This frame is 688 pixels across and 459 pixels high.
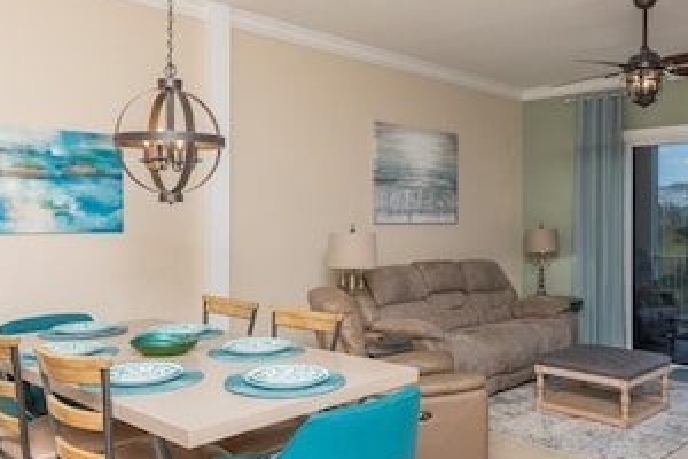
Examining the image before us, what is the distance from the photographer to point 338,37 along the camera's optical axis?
519 centimetres

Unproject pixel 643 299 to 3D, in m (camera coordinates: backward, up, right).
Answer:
(-6.29, -0.68, 2.91)

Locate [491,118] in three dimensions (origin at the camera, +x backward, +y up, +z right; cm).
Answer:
(-677, 115, 154)

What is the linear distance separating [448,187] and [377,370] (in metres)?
4.12

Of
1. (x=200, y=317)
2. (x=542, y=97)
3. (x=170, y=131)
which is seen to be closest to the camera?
(x=170, y=131)

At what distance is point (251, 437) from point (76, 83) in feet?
8.08

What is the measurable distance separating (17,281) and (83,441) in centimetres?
161

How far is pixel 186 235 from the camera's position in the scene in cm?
435

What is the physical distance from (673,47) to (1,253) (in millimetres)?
4970

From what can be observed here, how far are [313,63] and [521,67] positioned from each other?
2.10 metres

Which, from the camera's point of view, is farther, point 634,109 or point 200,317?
point 634,109

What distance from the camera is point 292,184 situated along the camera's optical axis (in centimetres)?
499

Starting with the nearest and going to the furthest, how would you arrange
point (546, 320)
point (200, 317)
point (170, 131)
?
point (170, 131) → point (200, 317) → point (546, 320)

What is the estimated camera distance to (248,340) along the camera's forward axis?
2.73 m

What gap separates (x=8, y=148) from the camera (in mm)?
3583

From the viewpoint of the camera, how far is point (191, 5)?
433 cm

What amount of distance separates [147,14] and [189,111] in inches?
69.9

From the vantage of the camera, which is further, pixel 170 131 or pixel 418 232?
pixel 418 232

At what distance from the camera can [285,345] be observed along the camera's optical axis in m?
2.70

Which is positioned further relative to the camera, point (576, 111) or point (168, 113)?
point (576, 111)

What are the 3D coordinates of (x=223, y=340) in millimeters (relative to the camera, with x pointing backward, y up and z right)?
(-2881, -472, -504)

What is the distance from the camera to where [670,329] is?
6.13 meters

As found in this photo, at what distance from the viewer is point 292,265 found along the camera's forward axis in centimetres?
501
